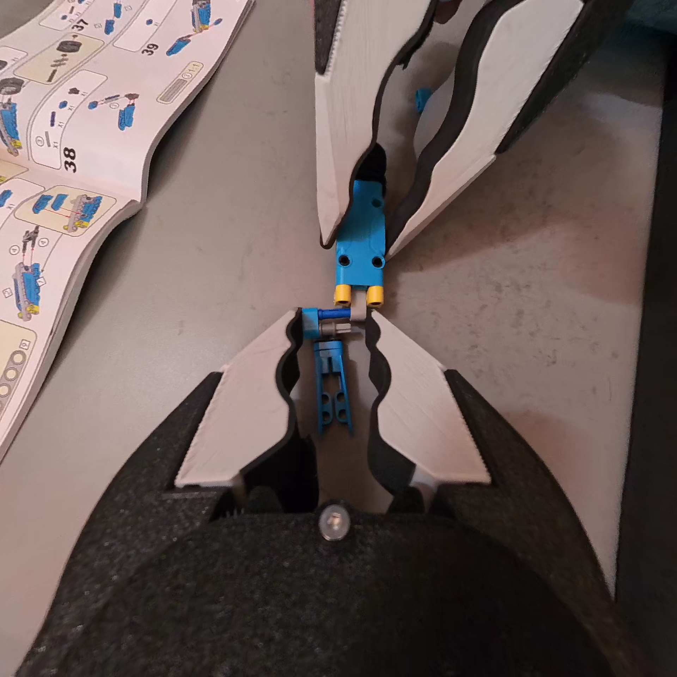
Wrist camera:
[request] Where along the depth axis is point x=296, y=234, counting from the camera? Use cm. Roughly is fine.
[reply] 17 cm
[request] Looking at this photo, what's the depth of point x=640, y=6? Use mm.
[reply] 185 mm
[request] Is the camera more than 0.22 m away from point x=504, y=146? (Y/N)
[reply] N
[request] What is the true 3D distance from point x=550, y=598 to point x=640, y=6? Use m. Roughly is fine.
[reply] 0.34 m
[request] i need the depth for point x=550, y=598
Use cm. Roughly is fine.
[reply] 4 cm
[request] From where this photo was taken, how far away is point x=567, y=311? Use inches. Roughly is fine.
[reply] 6 in
